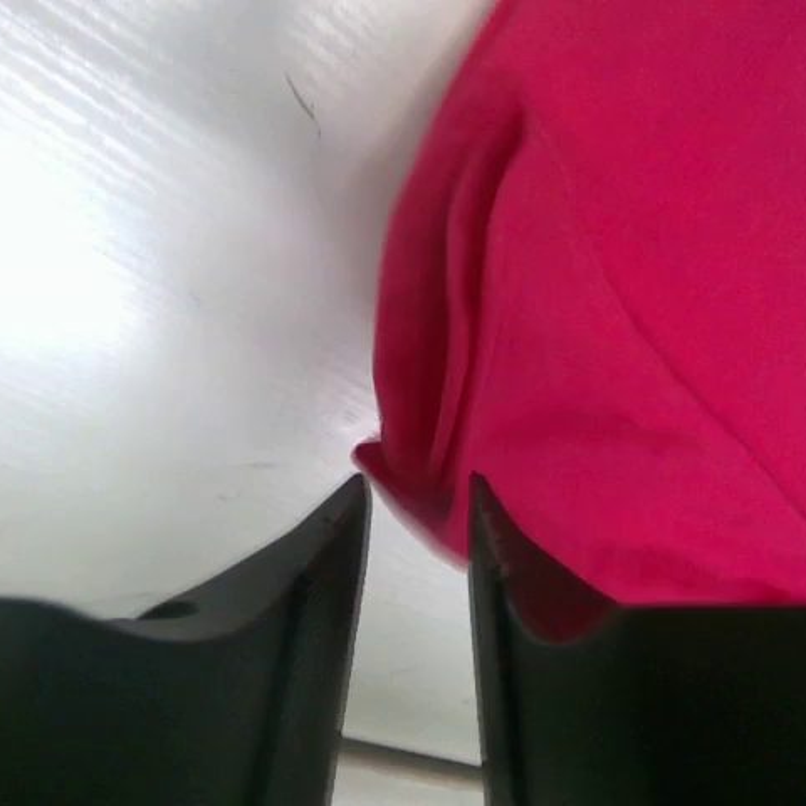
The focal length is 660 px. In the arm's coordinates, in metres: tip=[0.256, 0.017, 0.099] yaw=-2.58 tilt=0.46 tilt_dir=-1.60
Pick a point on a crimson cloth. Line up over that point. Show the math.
Crimson cloth: at (679, 306)
Spot straight below the gripper: (352, 331)
Error right in the image ≈ 0.125 m
Error up in the image ≈ 0.000 m
Image right, in the arm's axes = (cos(yaw), sin(yaw)) = (cos(-2.58), sin(-2.58)) = (-0.846, -0.533)
Image up, in the arm's axes = (-sin(yaw), cos(yaw)) = (0.533, -0.846)
Move = error right * image right + error up * image up = 0.125 * (-0.846, -0.533) + 0.000 * (0.533, -0.846) = (-0.106, -0.067) m
Goal = tip + move = (0.256, 0.017) + (-0.106, -0.067) = (0.150, -0.050) m
Length of the move = sqrt((-0.106)^2 + (-0.067)^2) = 0.125 m
Already lined up (within 0.02 m)? 0.125 >= 0.02, so no
